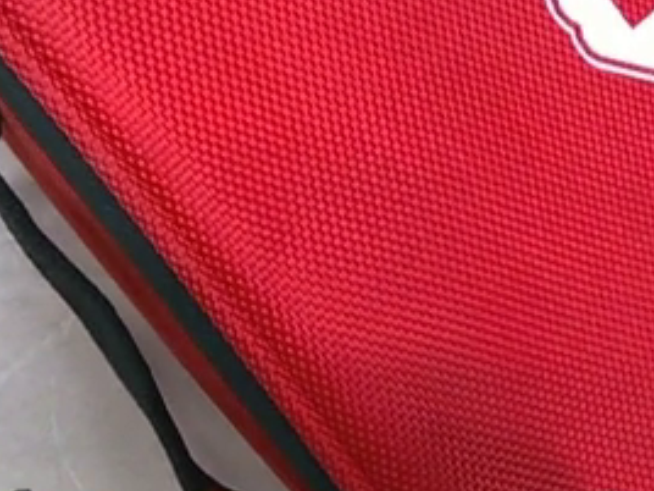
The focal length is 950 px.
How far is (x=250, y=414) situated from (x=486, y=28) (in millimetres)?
75

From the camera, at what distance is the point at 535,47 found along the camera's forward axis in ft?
0.540

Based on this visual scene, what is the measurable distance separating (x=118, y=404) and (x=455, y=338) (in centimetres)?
11.2

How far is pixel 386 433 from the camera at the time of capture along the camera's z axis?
0.148 metres

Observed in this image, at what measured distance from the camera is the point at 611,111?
167 mm

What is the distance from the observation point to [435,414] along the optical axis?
0.150 metres

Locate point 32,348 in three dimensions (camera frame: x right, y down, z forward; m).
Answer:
(-0.071, 0.025, 0.231)

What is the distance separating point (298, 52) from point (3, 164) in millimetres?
110

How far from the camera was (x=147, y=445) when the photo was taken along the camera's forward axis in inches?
9.24

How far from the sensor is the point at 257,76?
0.495 feet

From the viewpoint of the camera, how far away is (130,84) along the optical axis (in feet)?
0.474

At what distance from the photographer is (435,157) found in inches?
6.15

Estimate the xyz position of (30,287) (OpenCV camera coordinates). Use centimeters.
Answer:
(-7.2, 1.0, 23.3)

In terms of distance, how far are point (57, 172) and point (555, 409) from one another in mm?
89

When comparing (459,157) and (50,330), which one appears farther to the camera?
(50,330)

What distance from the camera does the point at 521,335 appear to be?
15.6 cm

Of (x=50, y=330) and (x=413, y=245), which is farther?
(x=50, y=330)

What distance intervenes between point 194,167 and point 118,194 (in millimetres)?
12

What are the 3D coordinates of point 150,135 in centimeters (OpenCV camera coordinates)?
(-2.6, -1.6, 14.4)

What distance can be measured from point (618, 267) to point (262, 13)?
0.073 m
